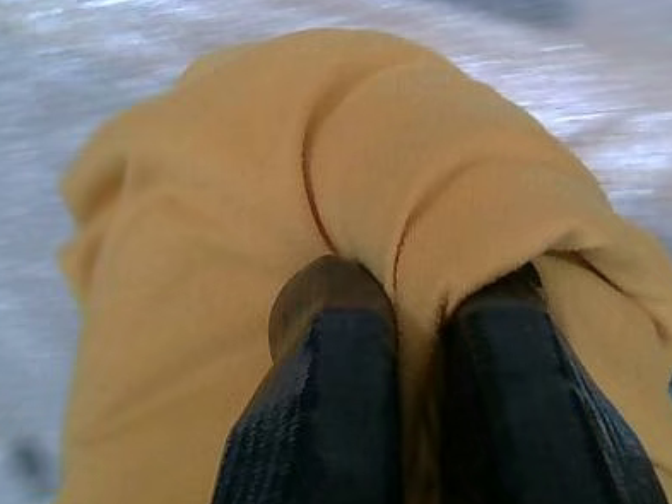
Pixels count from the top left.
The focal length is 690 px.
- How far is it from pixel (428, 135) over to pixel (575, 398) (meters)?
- 0.044 m
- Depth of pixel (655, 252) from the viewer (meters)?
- 0.099 m
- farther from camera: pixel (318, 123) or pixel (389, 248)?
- pixel (318, 123)
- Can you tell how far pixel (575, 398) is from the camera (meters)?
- 0.063 m
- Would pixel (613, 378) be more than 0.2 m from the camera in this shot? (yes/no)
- no
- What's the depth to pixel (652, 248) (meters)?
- 0.098 m
